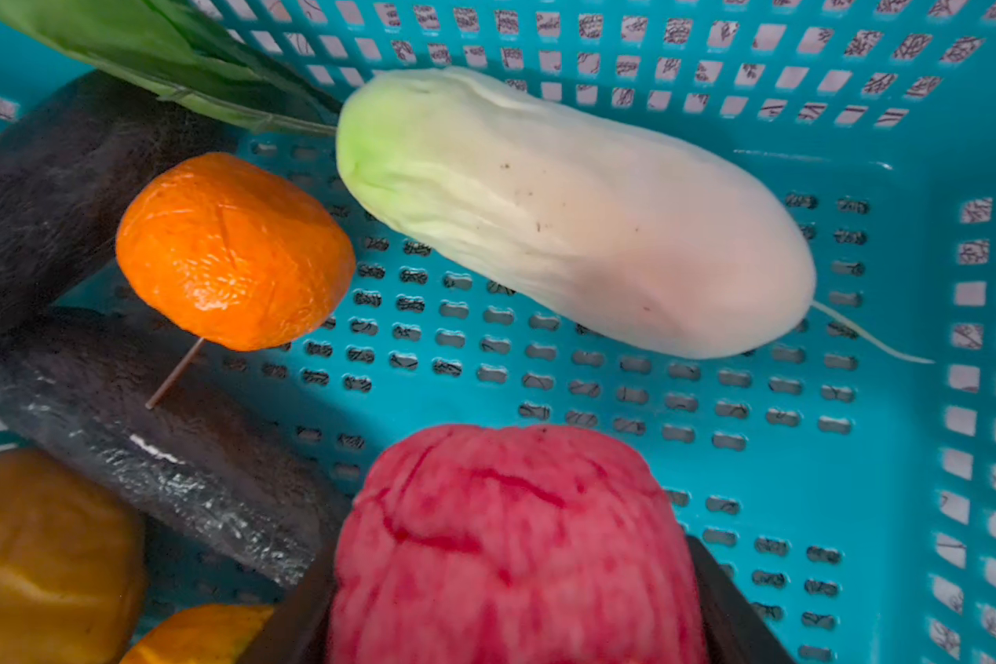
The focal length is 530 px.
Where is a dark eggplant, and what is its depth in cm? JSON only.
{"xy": [71, 371], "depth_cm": 15.5}
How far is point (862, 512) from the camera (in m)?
0.160
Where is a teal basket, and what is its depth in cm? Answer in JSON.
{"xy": [950, 15], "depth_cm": 11.5}
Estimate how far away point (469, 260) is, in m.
0.145
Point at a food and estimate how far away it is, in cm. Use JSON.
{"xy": [516, 617], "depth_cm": 6.4}
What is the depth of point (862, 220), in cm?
16.5
